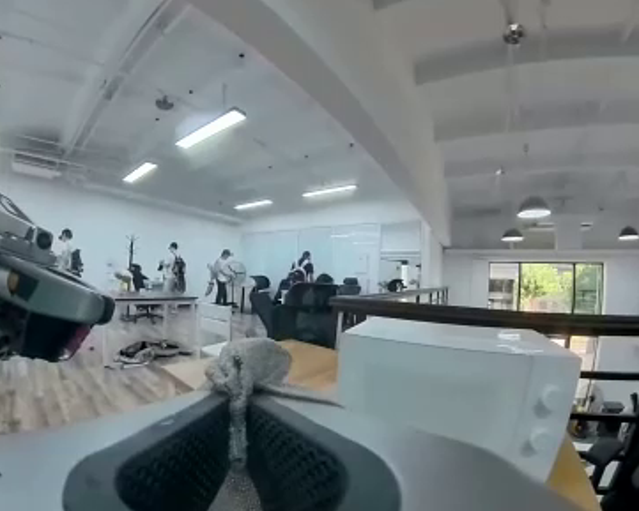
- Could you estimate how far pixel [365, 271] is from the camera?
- 595.4 cm.
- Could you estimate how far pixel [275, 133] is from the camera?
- 459.8 cm.
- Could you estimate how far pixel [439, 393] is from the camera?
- 46.7 cm.
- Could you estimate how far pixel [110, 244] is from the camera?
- 476.3 cm.
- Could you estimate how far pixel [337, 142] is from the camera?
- 508.8 cm.
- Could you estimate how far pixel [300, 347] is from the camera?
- 133.1 cm.
